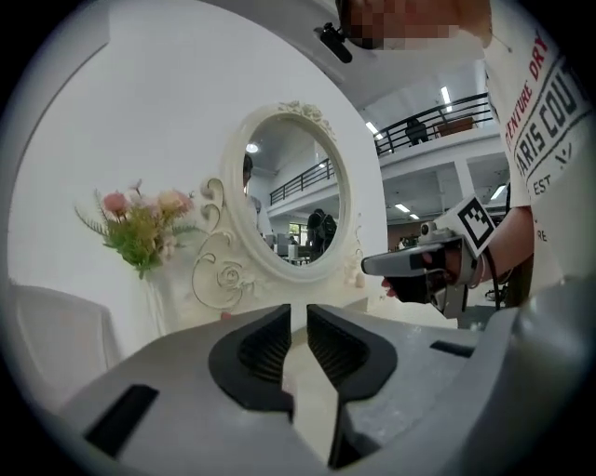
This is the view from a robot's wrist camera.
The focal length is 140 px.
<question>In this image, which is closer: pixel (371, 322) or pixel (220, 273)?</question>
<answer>Of pixel (371, 322) and pixel (220, 273), the camera is closer to pixel (371, 322).</answer>
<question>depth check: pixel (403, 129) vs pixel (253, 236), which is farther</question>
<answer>Ranking pixel (403, 129) and pixel (253, 236) by depth, the farther comes out as pixel (403, 129).</answer>
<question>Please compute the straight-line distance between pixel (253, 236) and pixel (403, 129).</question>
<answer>The actual distance between pixel (253, 236) and pixel (403, 129) is close to 413.2 cm.</answer>
